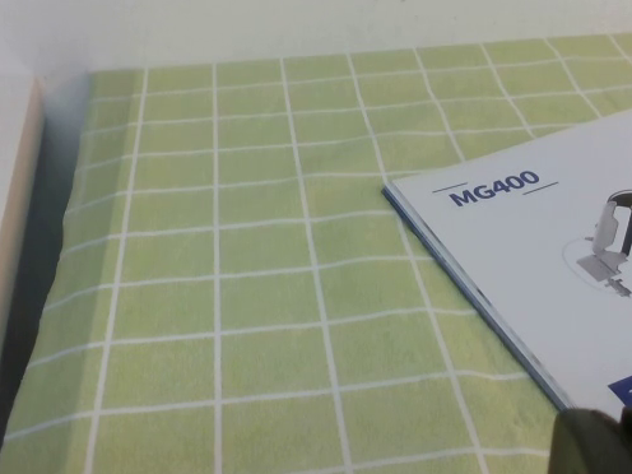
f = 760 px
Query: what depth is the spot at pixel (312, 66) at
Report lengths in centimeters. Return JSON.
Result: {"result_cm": 57.9}
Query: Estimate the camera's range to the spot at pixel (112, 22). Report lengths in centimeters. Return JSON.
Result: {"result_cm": 56.7}
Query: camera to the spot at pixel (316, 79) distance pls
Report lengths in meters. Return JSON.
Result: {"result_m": 0.561}
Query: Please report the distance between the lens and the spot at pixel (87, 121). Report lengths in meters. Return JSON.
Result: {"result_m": 0.530}
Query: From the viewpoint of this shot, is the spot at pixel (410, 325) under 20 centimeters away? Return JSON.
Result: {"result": false}
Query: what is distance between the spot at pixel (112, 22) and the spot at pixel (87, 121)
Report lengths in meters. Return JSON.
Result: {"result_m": 0.087}
